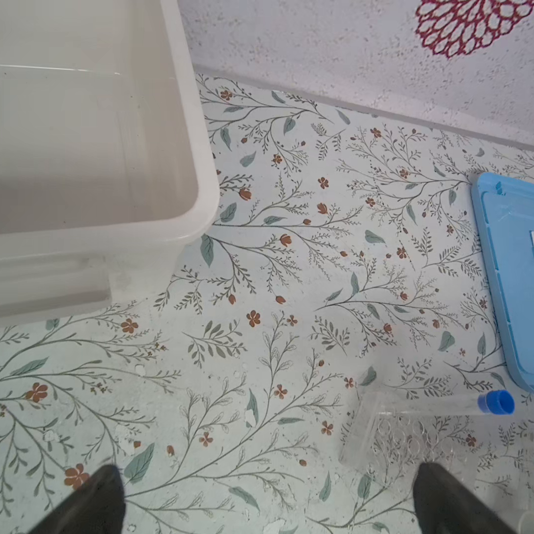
As viewed from the wrist camera, by how much is the white tub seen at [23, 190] above or below the gripper's line (meters)? No need to be exact. Number only. Use signs: + is up.
Answer:
0.02
Distance the end effector must still advance to come level with the white tub (meters)? No need to be exact. Number only.
Answer:
0.29
What's the along-axis gap between the gripper tips and the blue cap (meters)? No need to be exact. Number only.
Answer:
0.11
